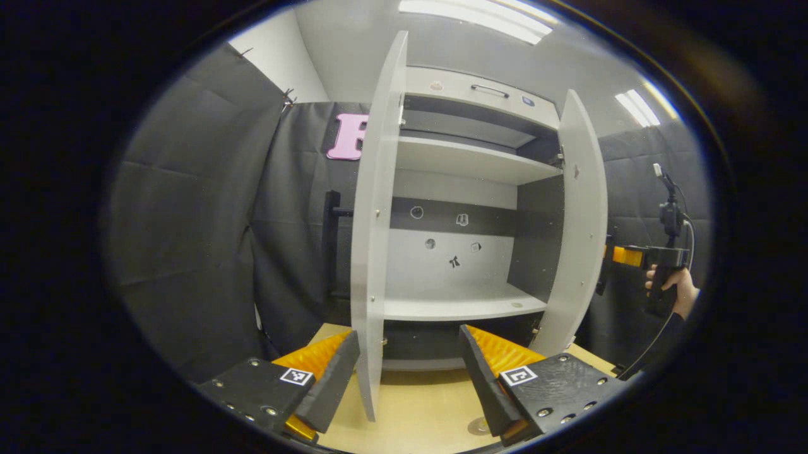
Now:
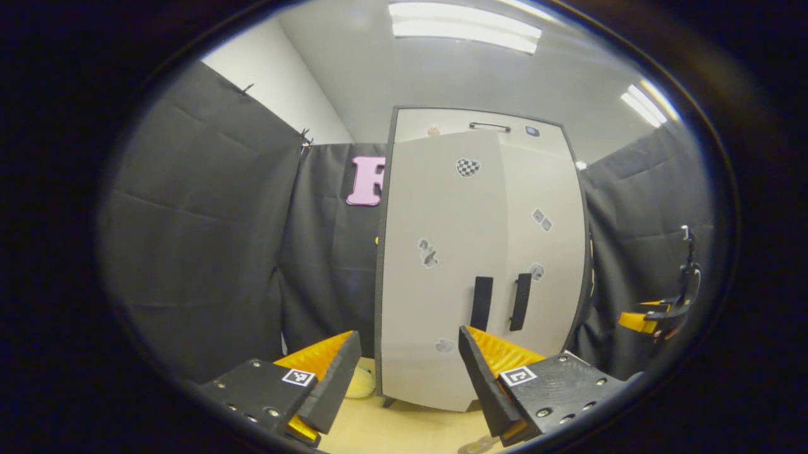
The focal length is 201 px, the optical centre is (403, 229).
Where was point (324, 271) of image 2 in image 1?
[299, 228]
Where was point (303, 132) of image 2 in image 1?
[287, 92]
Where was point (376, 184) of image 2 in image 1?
[359, 139]
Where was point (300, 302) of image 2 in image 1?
[273, 263]
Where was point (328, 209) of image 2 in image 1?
[307, 163]
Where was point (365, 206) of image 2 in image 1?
[346, 160]
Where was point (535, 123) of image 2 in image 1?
[531, 95]
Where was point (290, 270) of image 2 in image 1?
[263, 229]
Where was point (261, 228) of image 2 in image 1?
[235, 183]
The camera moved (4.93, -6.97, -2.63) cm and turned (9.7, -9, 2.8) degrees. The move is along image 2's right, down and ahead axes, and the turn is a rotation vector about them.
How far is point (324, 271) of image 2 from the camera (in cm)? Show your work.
In image 1: (299, 228)
Lens distortion: too large to triangulate
Depth by eye ~ 91.1 cm
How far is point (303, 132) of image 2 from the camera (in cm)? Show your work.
In image 1: (287, 92)
Lens distortion: too large to triangulate
Depth by eye ~ 111.6 cm
